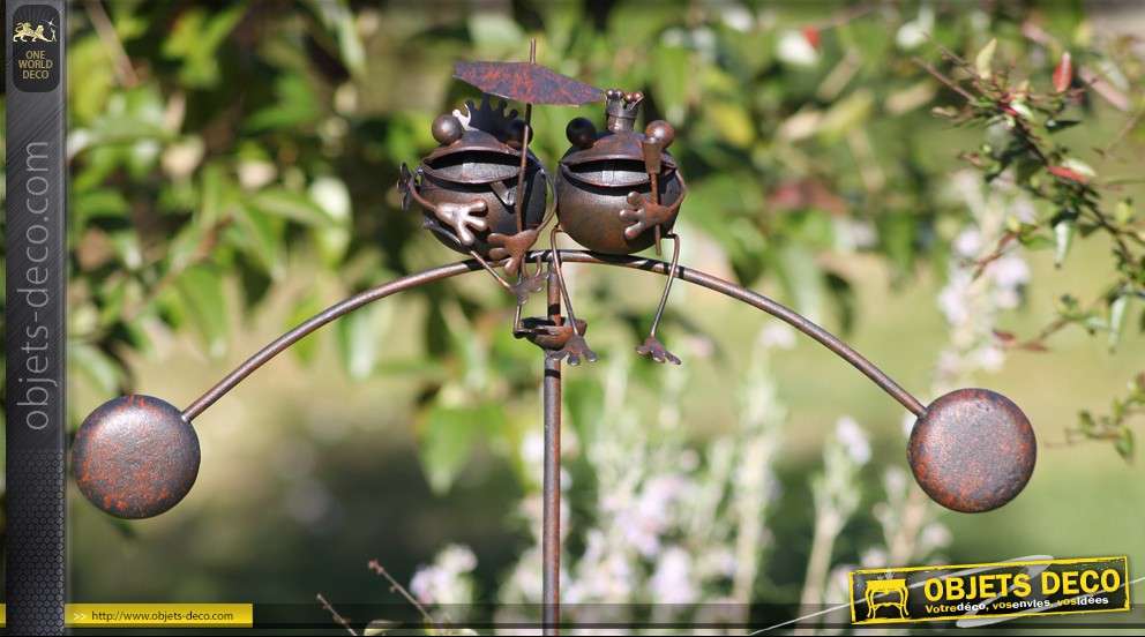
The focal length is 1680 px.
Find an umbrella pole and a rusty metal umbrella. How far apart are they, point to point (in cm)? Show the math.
Umbrella pole: at (525, 147), depth ≈ 87.5 cm
Rusty metal umbrella: at (525, 92), depth ≈ 84.5 cm
Offset across the image ≈ 2.4 cm
Depth offset = 87.5 - 84.5 = 3.0 cm
Straight-line distance = √(offset across the image² + depth offset²) = √(2.4² + 3.0²) = 3.8 cm
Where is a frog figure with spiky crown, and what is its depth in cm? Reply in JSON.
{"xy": [621, 193], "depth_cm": 87.6}
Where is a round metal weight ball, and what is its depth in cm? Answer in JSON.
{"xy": [135, 456], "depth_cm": 86.8}
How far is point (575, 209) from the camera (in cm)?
88.2
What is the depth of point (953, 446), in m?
0.873
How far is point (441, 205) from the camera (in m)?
0.880
